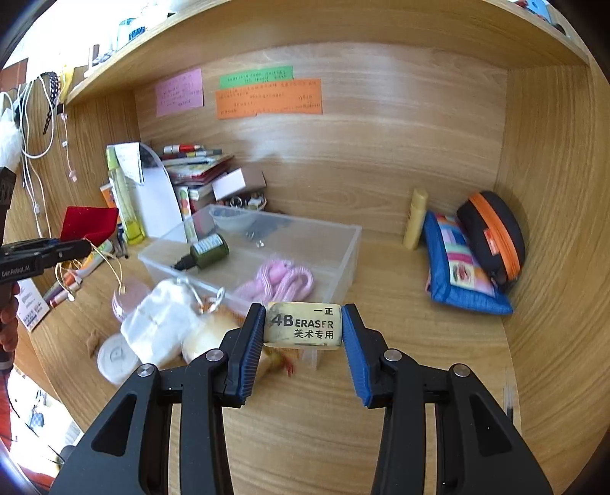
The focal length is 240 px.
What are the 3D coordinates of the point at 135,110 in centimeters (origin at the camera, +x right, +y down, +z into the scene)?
(-42.2, -36.3, 40.5)

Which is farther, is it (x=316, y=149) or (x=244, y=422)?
(x=316, y=149)

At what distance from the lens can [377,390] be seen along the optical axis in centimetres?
6.2

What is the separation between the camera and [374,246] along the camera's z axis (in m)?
0.393

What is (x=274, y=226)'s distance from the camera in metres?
0.346

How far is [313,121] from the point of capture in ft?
1.160

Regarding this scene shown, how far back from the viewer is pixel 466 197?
13.15 inches

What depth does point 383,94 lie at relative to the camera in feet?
0.960

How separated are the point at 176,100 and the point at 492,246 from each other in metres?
0.622

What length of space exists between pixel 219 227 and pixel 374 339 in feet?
1.199

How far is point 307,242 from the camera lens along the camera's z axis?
0.337 meters

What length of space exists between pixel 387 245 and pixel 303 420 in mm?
315

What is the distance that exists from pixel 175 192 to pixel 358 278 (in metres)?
0.348

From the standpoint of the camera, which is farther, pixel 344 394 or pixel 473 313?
pixel 473 313

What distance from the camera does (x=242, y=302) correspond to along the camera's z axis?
0.200 m

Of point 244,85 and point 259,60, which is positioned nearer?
point 259,60

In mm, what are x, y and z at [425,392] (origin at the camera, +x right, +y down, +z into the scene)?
(41, 47, 60)
